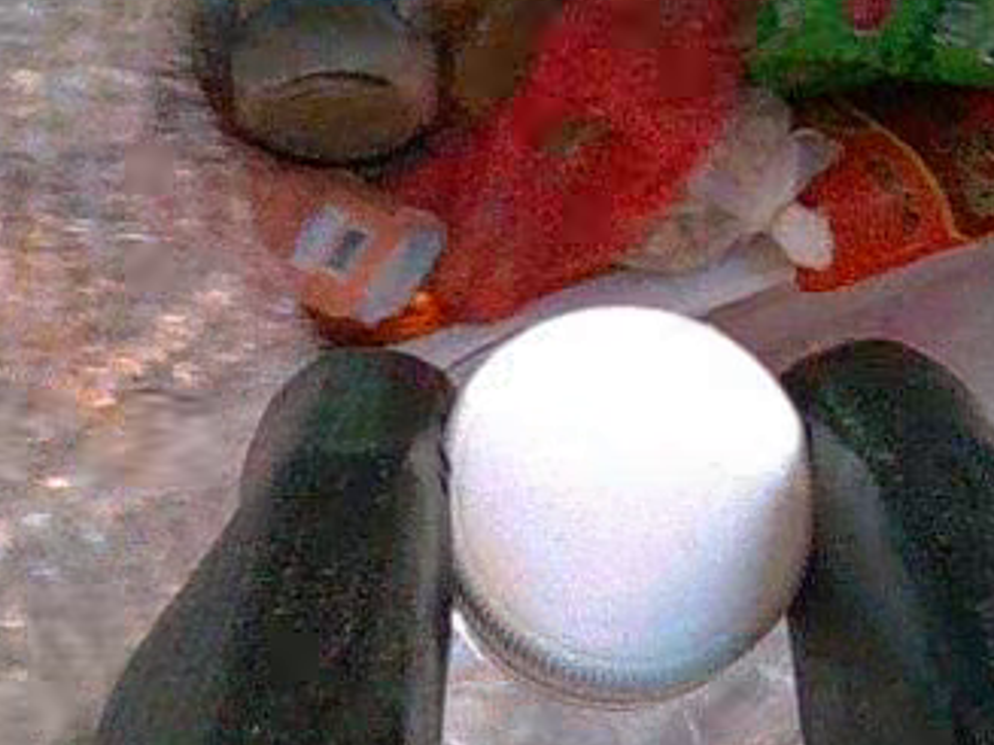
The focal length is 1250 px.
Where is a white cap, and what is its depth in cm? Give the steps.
Position in the image: (624, 497)
Edge pixels: (623, 305), (639, 700)
Size in the image = √((639 − 623)² + (700 − 305)²) = 395 px
Physical size ≈ 2.9 cm
Distance = focal length × physical size ÷ size in the image = 1250 × 2.9 ÷ 395 = 9.2 cm
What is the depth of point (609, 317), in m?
0.095
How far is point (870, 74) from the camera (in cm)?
51.9
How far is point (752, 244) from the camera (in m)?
0.515
